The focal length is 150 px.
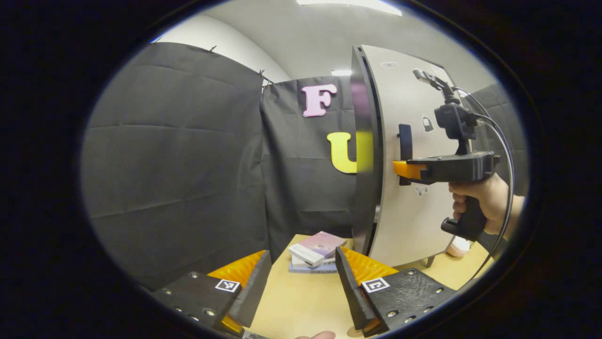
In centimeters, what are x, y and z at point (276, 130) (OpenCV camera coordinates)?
(-17.8, -34.7, 107.7)

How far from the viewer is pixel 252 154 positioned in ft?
3.367

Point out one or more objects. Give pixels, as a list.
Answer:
- handle [404,146]
- coaster [352,332]
- wooden table [301,301]

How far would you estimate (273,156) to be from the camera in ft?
3.581

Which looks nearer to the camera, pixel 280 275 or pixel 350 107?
pixel 280 275

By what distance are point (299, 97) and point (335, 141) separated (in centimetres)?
50.1

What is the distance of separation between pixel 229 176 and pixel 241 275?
89.9cm

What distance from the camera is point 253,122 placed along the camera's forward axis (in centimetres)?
105.0

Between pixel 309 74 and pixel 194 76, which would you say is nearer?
pixel 194 76

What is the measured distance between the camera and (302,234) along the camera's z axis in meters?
1.064

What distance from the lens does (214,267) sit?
2.304 feet

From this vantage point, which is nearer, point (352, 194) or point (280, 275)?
point (280, 275)

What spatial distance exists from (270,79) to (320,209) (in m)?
1.464

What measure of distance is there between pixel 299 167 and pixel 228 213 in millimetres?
599

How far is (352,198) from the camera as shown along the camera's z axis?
3.118 feet

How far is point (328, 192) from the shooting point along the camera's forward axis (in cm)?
99.9

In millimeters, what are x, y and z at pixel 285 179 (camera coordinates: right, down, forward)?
(-108, 70, 1079)

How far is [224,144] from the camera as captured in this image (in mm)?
847
